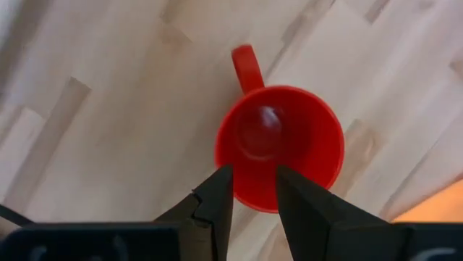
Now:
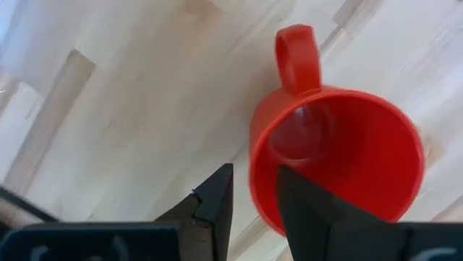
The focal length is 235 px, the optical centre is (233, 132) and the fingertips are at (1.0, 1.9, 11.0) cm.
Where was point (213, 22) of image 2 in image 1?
[186, 50]
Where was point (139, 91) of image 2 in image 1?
[128, 108]
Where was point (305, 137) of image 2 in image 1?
[268, 136]
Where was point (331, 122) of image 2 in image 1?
[284, 119]
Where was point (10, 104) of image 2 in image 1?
[14, 127]
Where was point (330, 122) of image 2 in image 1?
[284, 119]
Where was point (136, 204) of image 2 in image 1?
[128, 208]
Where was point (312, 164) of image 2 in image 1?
[275, 160]
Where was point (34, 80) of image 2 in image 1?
[36, 106]
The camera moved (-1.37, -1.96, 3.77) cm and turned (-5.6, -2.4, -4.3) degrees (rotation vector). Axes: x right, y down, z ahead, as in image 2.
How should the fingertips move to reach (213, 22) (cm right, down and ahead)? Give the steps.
In image 1: (186, 50)
Lens distortion: small
Without the rotation = (186, 50) rotated by (5.6, 2.4, 4.3) degrees = (202, 21)
Shift in x = 202 - 213 = -11 px
Pixels from centre = 202 - 233 = -31 px
Depth = (focal length · move right - pixels from centre · move ahead) / shift = (235 · (-1.37) - (-31) · 3.77) / (-11) = (-321.95 - (-116.87)) / (-11) = -205.08 / (-11) = 18.6 cm
Right of the camera = (x - centre x) · depth / focal length = (213 - 233) · 18.6 / 235 = -1.6 cm
Down from the camera = (y - centre y) · depth / focal length = (22 - 132) · 18.6 / 235 = -8.7 cm
Offset = (right, down, depth) - fingertips = (-1.6, -8.7, 18.6) - (1.0, 1.9, 11.0) = (-2.6, -10.6, 7.6) cm
If I closed now, would that point be between the fingertips? no
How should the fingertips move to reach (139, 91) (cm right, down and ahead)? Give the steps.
In image 1: (128, 108)
Lens distortion: small
Without the rotation = (128, 108) rotated by (5.6, 2.4, 4.3) degrees = (141, 78)
Shift in y = 78 - 91 = -13 px
Pixels from centre = 78 - 132 = -54 px
Depth = (focal length · move down - pixels from centre · move ahead) / shift = (235 · (-1.96) - (-54) · 3.77) / (-13) = (-460.6 - (-203.58)) / (-13) = -257.02 / (-13) = 19.8 cm
Right of the camera = (x - centre x) · depth / focal length = (139 - 233) · 19.8 / 235 = -7.9 cm
Down from the camera = (y - centre y) · depth / focal length = (91 - 132) · 19.8 / 235 = -3.5 cm
Offset = (right, down, depth) - fingertips = (-7.9, -3.5, 19.8) - (1.0, 1.9, 11.0) = (-8.9, -5.4, 8.8) cm
If I closed now, would that point be between the fingertips? no
